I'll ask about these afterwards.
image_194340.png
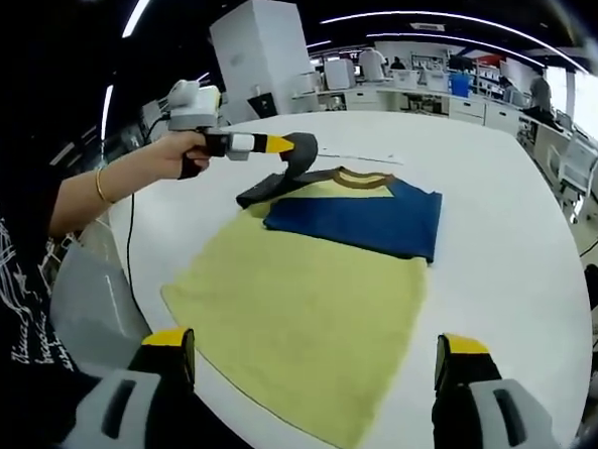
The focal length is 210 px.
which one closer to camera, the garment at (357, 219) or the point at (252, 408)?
point at (252, 408)
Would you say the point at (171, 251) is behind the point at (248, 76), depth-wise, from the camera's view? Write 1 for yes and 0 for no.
0
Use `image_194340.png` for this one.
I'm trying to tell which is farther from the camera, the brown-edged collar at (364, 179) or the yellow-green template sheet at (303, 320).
brown-edged collar
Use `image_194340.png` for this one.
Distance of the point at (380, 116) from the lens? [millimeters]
818
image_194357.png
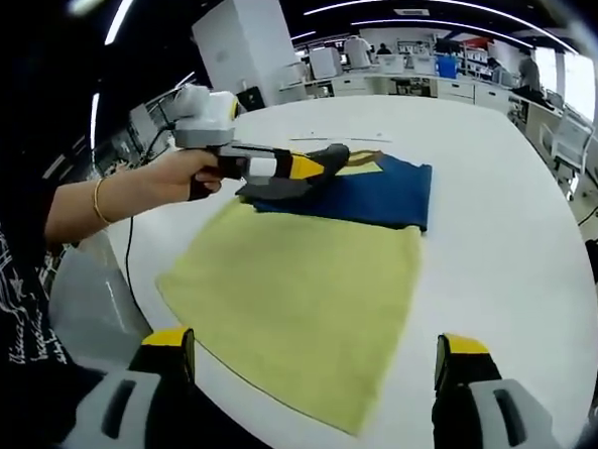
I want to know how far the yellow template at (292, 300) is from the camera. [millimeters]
222
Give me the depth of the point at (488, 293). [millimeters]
148
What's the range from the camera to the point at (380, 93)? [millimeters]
2256
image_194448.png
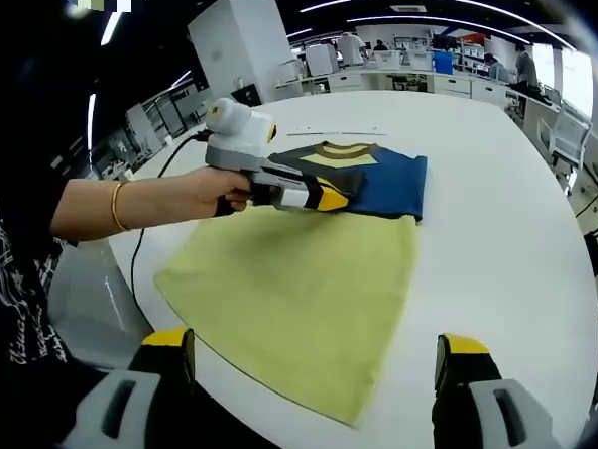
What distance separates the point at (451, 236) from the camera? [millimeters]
207
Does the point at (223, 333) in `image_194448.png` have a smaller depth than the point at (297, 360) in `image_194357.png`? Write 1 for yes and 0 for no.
0
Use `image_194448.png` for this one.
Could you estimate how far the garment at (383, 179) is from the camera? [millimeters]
310
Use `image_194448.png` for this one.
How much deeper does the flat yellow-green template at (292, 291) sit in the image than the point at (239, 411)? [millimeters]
86
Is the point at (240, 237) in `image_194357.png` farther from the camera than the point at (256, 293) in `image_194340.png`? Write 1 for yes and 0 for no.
1
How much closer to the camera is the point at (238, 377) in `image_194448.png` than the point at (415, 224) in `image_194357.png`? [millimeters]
71
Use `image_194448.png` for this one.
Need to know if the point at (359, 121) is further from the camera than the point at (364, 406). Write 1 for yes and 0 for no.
1
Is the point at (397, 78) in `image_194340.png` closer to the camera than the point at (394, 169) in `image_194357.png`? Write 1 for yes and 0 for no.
0
